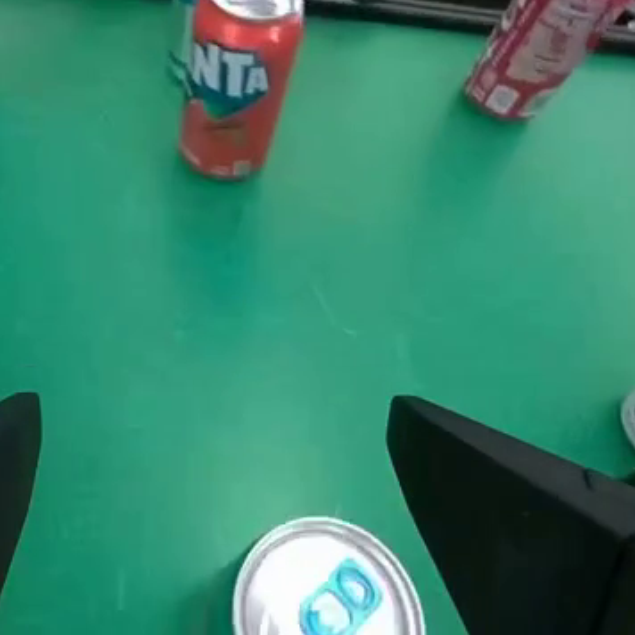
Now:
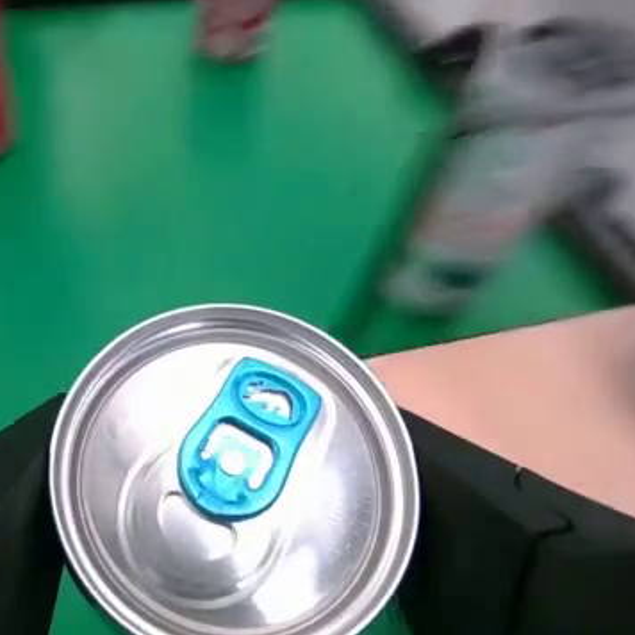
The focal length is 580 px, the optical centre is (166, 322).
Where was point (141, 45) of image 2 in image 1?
[401, 74]
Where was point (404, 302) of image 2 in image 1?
out of view
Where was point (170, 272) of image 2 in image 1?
[395, 340]
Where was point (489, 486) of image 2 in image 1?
on the gripper
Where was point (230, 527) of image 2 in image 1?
out of view
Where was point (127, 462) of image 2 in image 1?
moved
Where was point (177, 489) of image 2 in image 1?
moved
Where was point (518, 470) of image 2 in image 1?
on the gripper
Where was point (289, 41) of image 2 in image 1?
[565, 99]
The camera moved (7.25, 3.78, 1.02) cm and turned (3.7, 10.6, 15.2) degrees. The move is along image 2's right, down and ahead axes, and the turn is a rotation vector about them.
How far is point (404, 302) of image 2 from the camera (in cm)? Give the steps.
Match in image 1: out of view, so can't triangulate
Depth ≈ 34.5 cm
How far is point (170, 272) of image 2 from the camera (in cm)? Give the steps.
Match in image 1: (395, 340)
Lens distortion: small
With the camera's turn undone = (395, 340) rotated by (-3.7, -10.6, -15.2) degrees = (281, 331)
Shift in x = 281 − 170 = 111 px
Pixels from centre = 281 − 166 = 115 px
Depth = (focal length × move right − pixels from centre × move ahead) ÷ shift = (580 × 7.25 − 115 × 1.02) ÷ 111 = (4205 − 117.3) ÷ 111 = 4087.7 ÷ 111 = 36.8 cm
